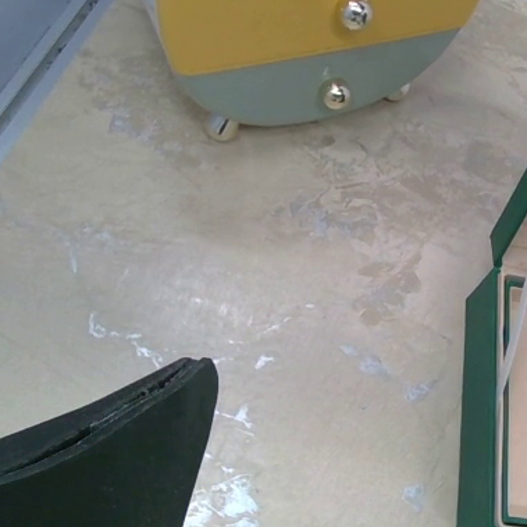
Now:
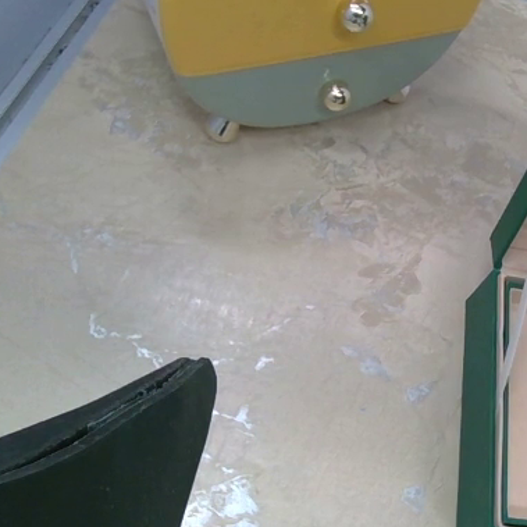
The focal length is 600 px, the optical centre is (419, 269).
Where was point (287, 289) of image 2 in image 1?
[286, 288]
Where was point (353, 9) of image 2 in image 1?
[352, 7]
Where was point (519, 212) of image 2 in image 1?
[519, 210]
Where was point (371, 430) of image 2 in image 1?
[372, 429]
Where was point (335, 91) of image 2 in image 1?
[335, 89]
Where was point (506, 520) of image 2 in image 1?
[507, 519]
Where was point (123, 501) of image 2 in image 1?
on the gripper
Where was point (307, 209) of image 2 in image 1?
[307, 207]
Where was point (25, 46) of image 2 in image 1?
[24, 45]
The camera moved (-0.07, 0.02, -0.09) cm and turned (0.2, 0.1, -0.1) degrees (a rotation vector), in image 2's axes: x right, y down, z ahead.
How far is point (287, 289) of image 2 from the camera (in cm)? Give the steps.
Same point in image 1: (286, 288)
Lens distortion: small
Without the rotation = (286, 288) rotated by (-0.2, -0.1, 0.1) degrees = (285, 290)
Parallax in x = 285 - 287 = -2 px, too small to triangulate
Depth by eye ≈ 42.8 cm
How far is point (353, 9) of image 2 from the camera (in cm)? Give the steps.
Same point in image 1: (352, 7)
Lens distortion: small
Without the rotation = (352, 7) rotated by (-0.2, -0.1, 0.1) degrees = (351, 9)
Parallax in x = 351 - 353 = -2 px, too small to triangulate
Depth by eye ≈ 36.9 cm
